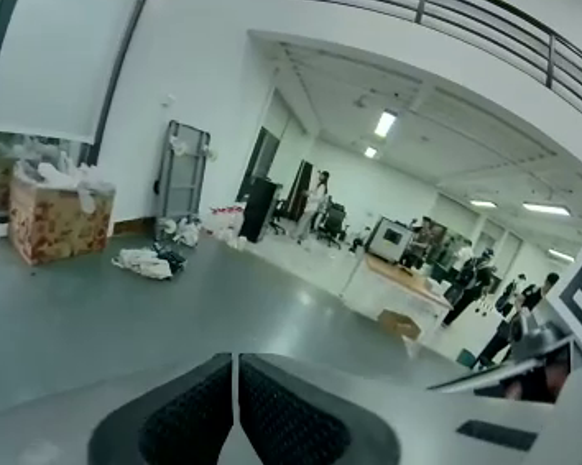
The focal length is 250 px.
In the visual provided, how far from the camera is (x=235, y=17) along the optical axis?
2.011m

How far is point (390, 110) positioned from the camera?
3183 mm

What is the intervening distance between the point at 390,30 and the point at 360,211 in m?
4.899

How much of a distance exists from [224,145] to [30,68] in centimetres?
219.4

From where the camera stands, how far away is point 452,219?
6.888 meters

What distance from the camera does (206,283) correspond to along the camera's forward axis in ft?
5.852

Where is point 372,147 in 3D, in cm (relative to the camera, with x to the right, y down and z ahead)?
(195.0, -197.9, 575.8)

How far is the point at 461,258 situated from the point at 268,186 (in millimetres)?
6310

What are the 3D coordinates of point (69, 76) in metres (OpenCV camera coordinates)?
(-1.387, -1.064, 1.056)

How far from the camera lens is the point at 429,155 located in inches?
194.49

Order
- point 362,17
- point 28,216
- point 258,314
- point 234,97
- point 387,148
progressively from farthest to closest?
point 387,148, point 234,97, point 362,17, point 258,314, point 28,216

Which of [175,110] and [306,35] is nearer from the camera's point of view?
[175,110]

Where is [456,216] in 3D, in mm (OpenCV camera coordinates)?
(4785, -458, 6862)

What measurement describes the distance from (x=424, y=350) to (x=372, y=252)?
123.0 cm

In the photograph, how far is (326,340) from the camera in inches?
69.99

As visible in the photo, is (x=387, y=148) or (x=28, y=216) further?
(x=387, y=148)

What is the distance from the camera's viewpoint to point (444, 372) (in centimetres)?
205.2

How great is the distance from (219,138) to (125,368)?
2546 millimetres

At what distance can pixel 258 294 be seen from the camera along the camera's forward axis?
2008 mm

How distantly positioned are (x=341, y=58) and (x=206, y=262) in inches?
113.98

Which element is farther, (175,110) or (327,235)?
(327,235)

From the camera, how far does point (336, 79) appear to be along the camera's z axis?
11.390ft

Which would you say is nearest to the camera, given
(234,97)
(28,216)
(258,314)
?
(28,216)
